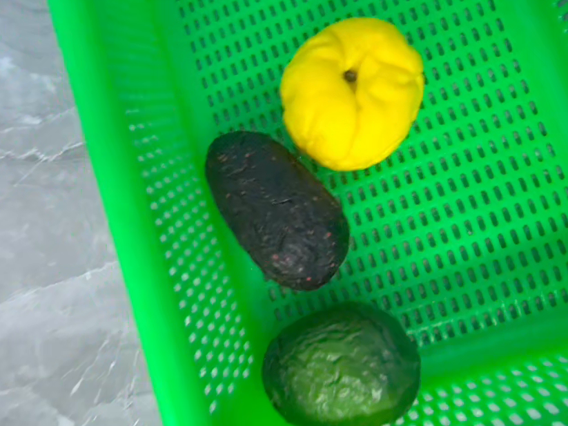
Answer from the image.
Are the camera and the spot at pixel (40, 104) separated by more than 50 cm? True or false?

false

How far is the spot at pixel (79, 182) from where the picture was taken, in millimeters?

It's 290 mm away.

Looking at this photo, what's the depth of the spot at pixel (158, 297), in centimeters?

About 18.6 cm from the camera.

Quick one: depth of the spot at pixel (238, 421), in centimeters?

20.7 cm from the camera.

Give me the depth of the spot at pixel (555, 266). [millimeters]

About 276 mm from the camera.

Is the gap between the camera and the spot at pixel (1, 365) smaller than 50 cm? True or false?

true

